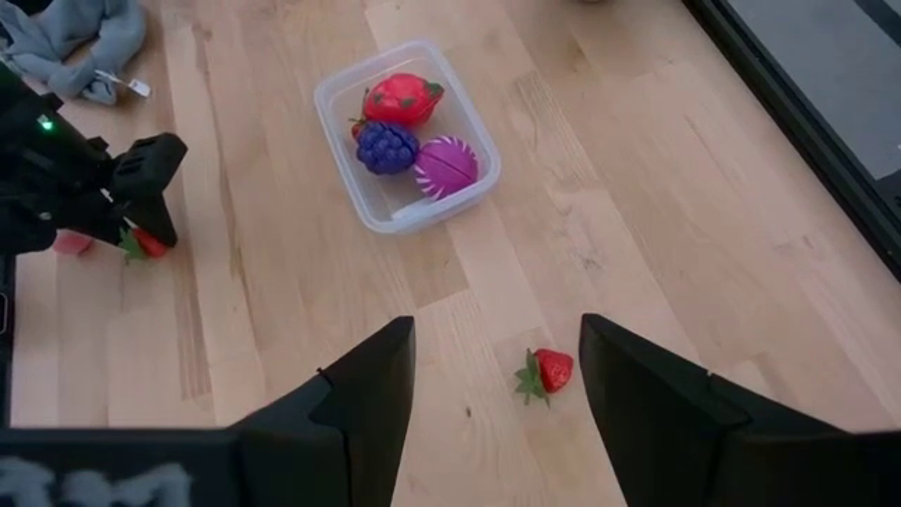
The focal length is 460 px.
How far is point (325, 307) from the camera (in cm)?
39.2
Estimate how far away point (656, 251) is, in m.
0.367
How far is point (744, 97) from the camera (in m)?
0.403
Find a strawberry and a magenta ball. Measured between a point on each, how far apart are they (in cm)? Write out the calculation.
Strawberry: pixel (545, 373), depth ≈ 32.6 cm
Magenta ball: pixel (445, 166), depth ≈ 37.2 cm
Difference in the image plane ≈ 17.3 cm
Depth difference = 37.2 - 32.6 = 4.6 cm
Total distance = sqrt(difference in the image plane^2 + depth difference^2) = sqrt(17.3^2 + 4.6^2) = 17.9 cm
